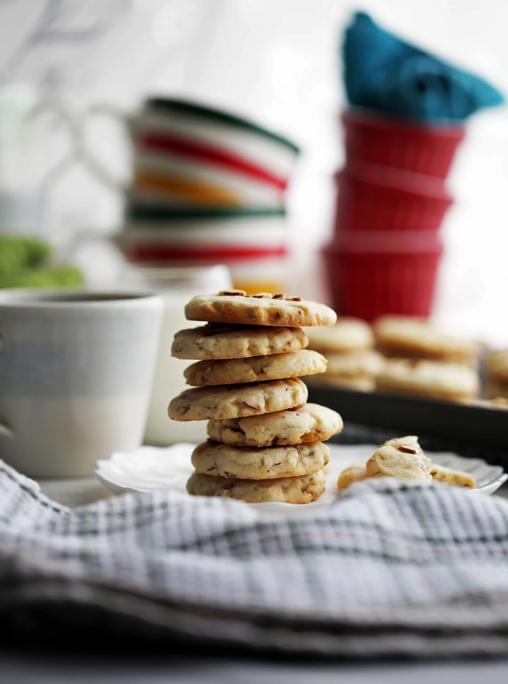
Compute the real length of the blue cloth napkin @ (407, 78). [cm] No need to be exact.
about 12 cm
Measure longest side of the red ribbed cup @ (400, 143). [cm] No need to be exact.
about 8 cm
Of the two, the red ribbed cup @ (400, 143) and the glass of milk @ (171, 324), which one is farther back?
the red ribbed cup
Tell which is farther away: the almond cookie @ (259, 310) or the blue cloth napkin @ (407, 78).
the blue cloth napkin
